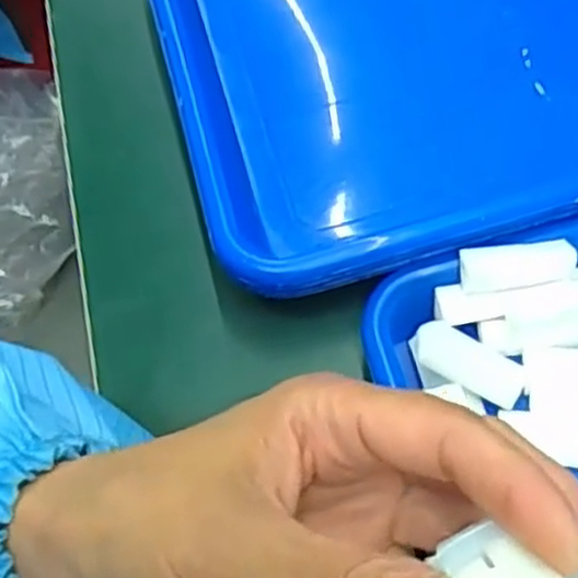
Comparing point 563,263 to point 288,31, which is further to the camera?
point 288,31

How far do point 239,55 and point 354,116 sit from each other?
0.066 metres

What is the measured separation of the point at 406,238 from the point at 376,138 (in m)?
0.072

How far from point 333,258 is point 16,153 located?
2.715ft

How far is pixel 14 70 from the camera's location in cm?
111.1

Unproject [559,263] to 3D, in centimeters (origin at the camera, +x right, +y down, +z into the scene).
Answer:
(11.2, -1.1, 32.1)

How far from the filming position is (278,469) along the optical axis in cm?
20.5

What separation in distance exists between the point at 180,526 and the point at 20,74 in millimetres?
1021

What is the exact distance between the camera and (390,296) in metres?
0.335

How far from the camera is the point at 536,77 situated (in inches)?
15.05

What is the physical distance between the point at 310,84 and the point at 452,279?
123 mm

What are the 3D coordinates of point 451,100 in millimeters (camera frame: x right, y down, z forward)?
(79, -92, 384)

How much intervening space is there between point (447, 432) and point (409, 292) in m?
0.154

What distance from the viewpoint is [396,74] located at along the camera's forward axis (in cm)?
39.9

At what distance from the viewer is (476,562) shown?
17.5 centimetres

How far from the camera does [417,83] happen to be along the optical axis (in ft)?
1.287

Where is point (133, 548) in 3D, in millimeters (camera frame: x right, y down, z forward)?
(-35, 59, 193)

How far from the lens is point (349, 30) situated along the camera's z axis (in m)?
0.418

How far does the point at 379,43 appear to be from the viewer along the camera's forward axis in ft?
1.346

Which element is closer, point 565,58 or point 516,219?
point 516,219
